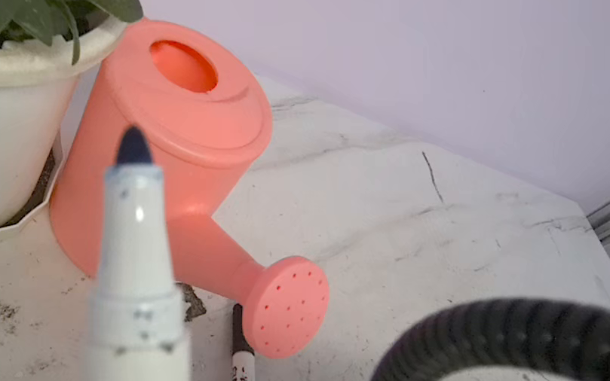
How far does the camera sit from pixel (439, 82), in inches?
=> The camera is 24.3 in from pixel (439, 82).
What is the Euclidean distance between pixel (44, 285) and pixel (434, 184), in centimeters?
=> Roughly 45.3 cm.
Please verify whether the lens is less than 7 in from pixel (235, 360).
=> no
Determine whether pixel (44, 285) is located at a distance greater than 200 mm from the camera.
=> yes
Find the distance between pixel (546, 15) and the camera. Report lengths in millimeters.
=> Roughly 592 mm from the viewpoint.
